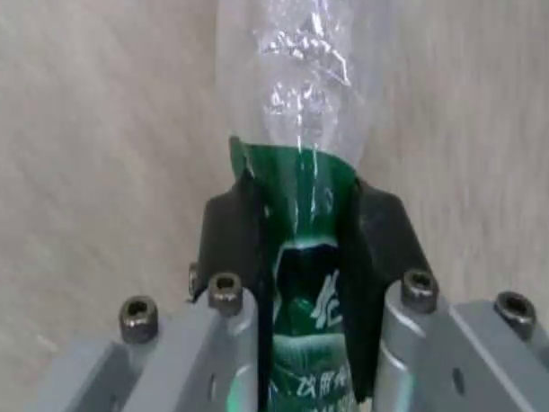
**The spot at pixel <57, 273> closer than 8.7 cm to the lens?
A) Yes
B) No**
B

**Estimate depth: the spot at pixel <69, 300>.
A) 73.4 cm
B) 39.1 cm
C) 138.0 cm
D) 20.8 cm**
D

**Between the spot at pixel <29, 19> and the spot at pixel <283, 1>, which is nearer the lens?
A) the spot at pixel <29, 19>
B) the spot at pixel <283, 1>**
B

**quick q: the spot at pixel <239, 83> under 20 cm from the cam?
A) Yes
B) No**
A

